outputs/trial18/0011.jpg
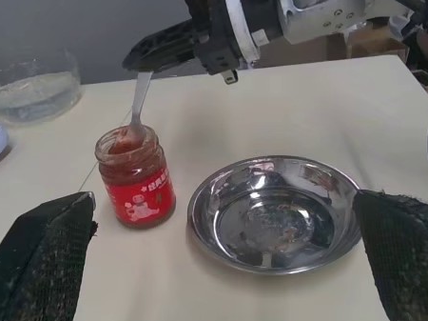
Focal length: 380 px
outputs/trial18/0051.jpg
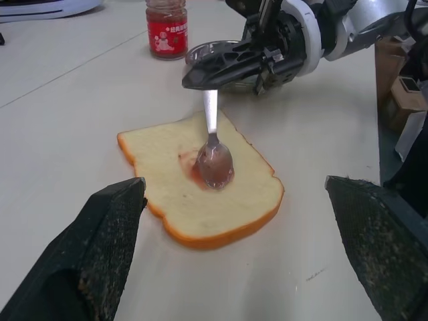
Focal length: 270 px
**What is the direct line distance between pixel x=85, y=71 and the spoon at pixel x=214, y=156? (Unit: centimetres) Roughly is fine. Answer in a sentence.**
The estimated distance from the spoon at pixel x=214, y=156 to pixel x=85, y=71 is 26 cm.

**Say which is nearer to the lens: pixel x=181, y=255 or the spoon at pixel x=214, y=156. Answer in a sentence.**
The nearer to the camera, of pixel x=181, y=255 and the spoon at pixel x=214, y=156, is pixel x=181, y=255.

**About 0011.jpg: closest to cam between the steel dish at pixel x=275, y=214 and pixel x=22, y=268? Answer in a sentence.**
Of the steel dish at pixel x=275, y=214 and pixel x=22, y=268, the camera is closer to pixel x=22, y=268.

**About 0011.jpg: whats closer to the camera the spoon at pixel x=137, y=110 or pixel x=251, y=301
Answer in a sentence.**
Of the spoon at pixel x=137, y=110 and pixel x=251, y=301, the shallower in depth is pixel x=251, y=301.

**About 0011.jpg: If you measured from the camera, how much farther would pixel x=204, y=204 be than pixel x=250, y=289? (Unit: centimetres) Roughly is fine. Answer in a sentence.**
Pixel x=204, y=204 is more remote from the camera than pixel x=250, y=289 by 6 cm.

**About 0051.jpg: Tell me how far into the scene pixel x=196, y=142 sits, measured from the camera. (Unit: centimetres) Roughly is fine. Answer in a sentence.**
The z-distance from the camera to pixel x=196, y=142 is 24 cm.

